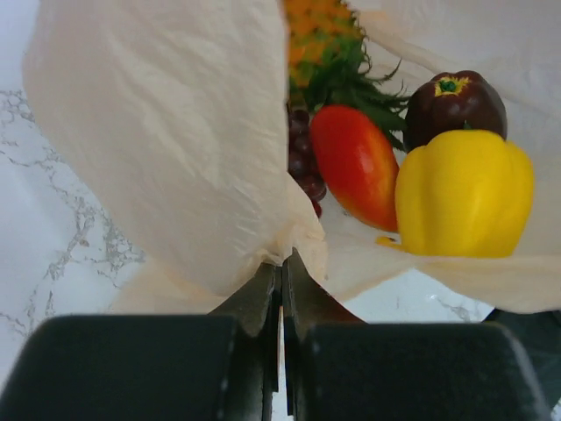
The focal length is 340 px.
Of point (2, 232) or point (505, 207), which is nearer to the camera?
point (505, 207)

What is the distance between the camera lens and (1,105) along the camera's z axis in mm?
300

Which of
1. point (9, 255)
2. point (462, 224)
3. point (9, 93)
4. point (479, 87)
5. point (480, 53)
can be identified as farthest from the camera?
point (480, 53)

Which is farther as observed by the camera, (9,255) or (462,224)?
(9,255)

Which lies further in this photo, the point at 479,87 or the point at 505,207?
the point at 479,87

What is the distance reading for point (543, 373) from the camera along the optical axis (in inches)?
14.63

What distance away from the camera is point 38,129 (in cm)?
30.4

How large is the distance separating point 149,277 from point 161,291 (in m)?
0.017

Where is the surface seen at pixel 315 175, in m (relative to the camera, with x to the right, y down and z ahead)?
(0.024, -0.029, 0.278)

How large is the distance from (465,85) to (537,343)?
1.047ft

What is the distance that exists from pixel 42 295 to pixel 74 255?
0.038 metres

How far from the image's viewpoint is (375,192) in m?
0.251

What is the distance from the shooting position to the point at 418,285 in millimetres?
370

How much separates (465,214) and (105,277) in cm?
28.2

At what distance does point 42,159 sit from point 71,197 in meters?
0.043

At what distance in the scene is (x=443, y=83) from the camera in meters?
0.246

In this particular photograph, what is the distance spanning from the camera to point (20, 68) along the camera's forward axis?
310mm

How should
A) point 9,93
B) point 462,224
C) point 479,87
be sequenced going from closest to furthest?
point 462,224
point 479,87
point 9,93

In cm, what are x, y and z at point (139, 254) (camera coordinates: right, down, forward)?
(-13.0, 3.8, 30.4)

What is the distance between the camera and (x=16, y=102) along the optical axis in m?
0.304

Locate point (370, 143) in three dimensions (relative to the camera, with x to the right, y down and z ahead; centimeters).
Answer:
(6.2, -5.0, 25.1)

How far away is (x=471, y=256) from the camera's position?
0.685 ft

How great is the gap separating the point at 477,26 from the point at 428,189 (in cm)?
27.3
